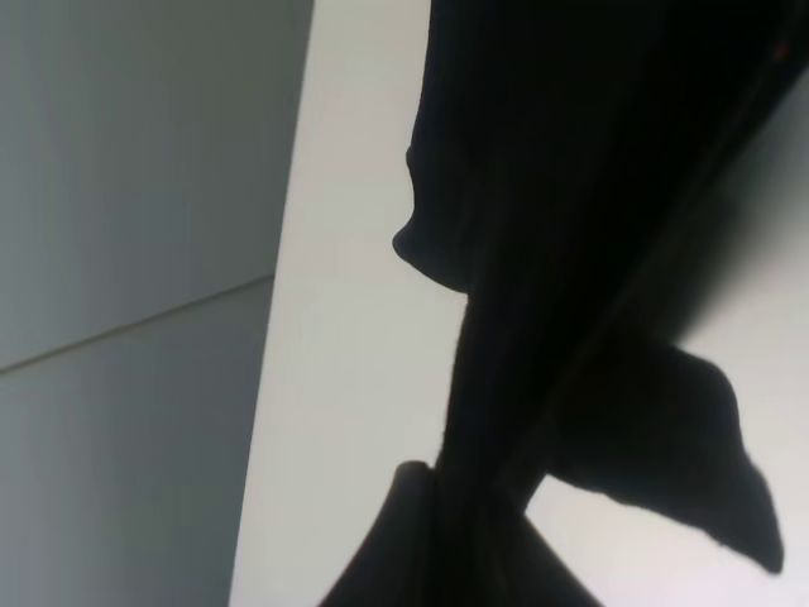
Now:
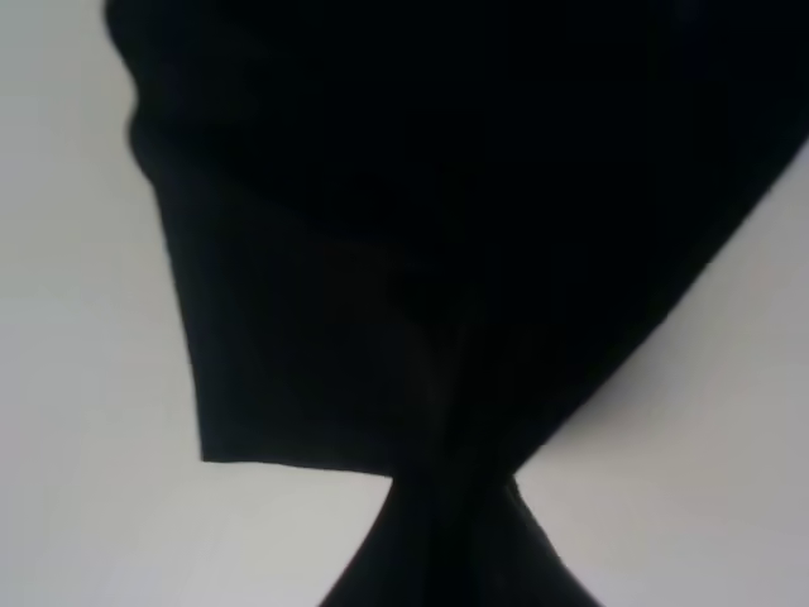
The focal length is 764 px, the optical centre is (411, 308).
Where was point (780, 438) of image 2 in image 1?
out of view
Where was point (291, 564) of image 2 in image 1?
out of view
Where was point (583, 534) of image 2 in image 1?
out of view
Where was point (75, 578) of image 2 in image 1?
out of view
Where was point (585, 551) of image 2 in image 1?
out of view
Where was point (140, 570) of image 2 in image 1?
out of view
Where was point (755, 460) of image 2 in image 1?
out of view
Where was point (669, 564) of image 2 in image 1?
out of view
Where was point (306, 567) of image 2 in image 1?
out of view
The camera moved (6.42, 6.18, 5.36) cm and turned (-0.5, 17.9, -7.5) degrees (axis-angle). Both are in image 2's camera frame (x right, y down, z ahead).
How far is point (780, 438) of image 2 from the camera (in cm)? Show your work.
Match in image 1: out of view, so can't triangulate
Depth by eye ~ 24.4 cm
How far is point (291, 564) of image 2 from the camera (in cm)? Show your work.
Match in image 1: out of view, so can't triangulate
Depth by eye ~ 32.7 cm
